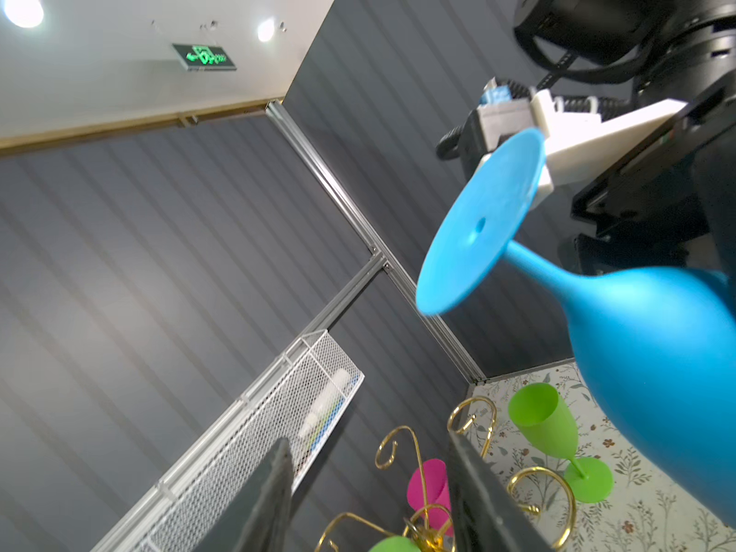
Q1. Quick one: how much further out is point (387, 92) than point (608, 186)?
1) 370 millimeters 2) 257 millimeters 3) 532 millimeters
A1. 3) 532 millimeters

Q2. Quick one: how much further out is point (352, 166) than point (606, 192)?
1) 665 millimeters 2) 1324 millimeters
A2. 1) 665 millimeters

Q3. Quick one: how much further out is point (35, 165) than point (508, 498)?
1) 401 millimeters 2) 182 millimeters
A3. 1) 401 millimeters

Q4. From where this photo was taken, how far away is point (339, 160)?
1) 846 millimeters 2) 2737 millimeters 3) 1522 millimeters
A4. 1) 846 millimeters

